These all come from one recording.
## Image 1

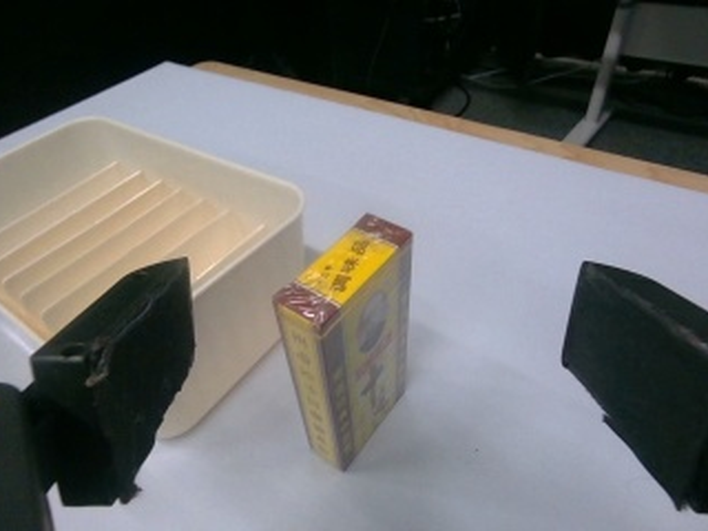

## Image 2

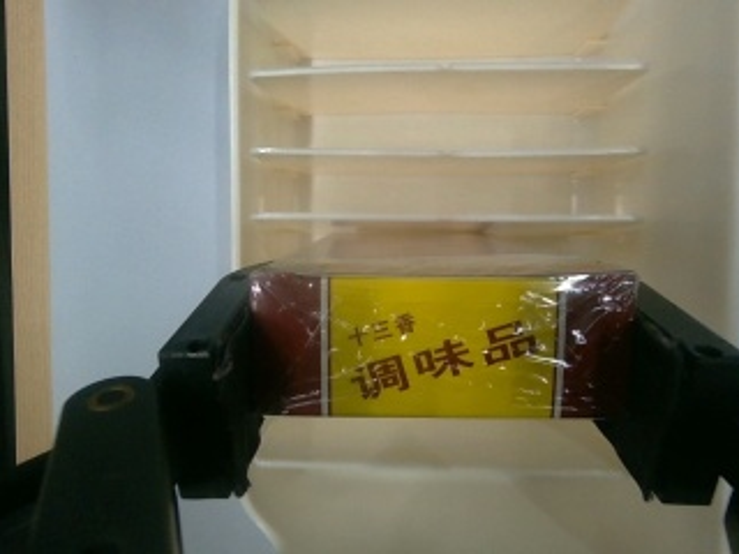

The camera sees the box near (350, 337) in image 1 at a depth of 184 millimeters.
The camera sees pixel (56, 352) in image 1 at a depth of 61 millimeters.
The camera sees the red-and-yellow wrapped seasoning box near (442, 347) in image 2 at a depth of 67 millimeters.
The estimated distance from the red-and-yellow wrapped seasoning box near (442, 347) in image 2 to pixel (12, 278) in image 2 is 276 millimeters.
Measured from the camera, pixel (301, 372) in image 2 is 69 millimeters away.
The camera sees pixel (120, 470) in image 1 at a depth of 67 millimeters.
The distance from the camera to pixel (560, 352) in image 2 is 69 millimeters.
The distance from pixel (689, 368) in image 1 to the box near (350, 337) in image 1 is 125 millimeters.
